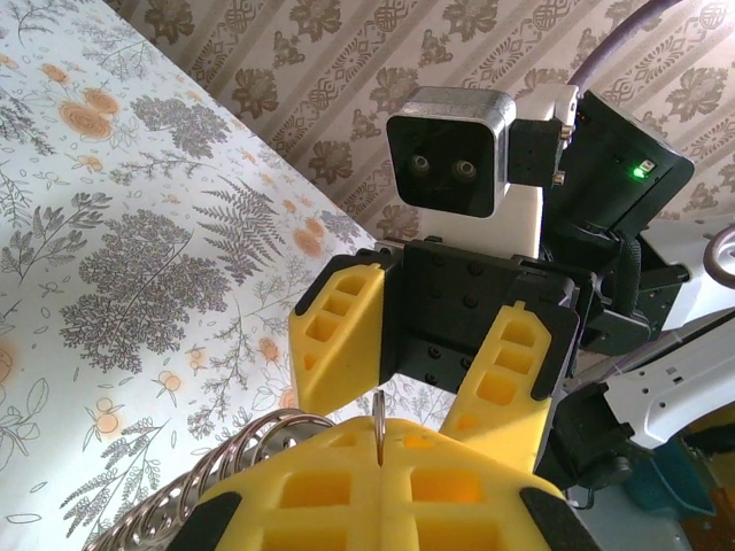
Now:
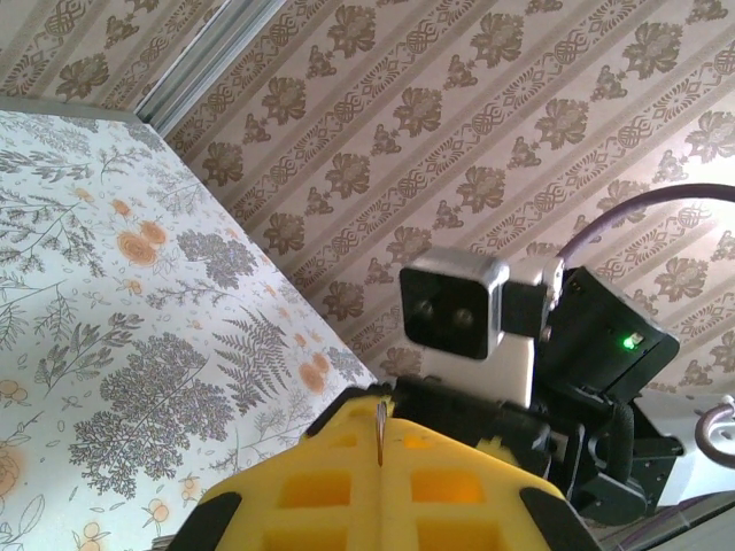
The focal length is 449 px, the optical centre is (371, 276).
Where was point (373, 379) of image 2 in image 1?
[372, 241]
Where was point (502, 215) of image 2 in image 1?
[496, 40]
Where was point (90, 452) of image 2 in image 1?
[84, 335]
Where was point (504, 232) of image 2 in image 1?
[499, 61]
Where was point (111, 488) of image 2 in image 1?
[116, 365]
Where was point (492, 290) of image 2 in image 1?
moved
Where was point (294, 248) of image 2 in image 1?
[268, 109]
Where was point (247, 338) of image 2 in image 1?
[232, 208]
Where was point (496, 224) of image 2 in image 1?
[490, 52]
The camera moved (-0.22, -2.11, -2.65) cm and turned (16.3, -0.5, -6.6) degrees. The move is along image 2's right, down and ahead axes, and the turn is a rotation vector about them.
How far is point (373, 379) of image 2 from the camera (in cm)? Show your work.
Match in image 1: (372, 241)
Lens distortion: small
Corrected for the turn = (372, 241) rotated by (-16.3, 0.5, 6.6) degrees = (373, 370)
Disparity in y = 370 - 379 = -9 px, too small to triangulate
Estimated depth ≈ 66.7 cm
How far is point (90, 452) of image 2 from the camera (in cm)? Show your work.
Match in image 1: (84, 335)
Lens distortion: small
Corrected for the turn = (84, 335) rotated by (-16.3, 0.5, 6.6) degrees = (56, 436)
Disparity in x = 56 - 90 = -34 px
Pixels from centre = 56 - 371 = -315 px
Depth = (focal length · move right - pixels from centre · move ahead) / disparity = (449 · (-0.22) - (-315) · (-2.65)) / (-34) = (-98.78 - 834.75) / (-34) = -933.53 / (-34) = 27.5 cm
